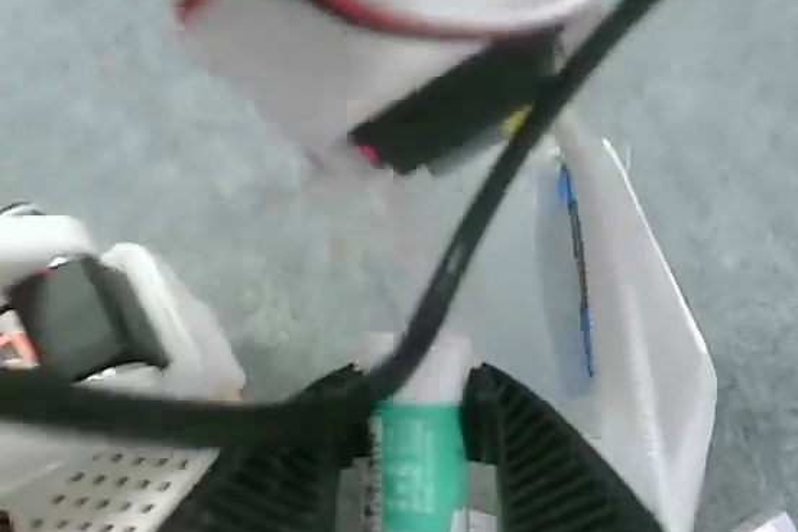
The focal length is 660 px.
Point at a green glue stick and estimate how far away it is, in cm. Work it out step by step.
Pixel: (415, 489)
Opposite edges: (364, 493), (467, 495)
Size in pixels = √((467 − 364)² + (495 − 493)²) = 103 px
True size ≈ 1.9 cm
Distance = focal length × true size / size in pixels = 660 × 1.9 / 103 = 12.2 cm
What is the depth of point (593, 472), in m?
0.103
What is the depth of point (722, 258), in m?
0.323
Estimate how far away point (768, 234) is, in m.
0.327
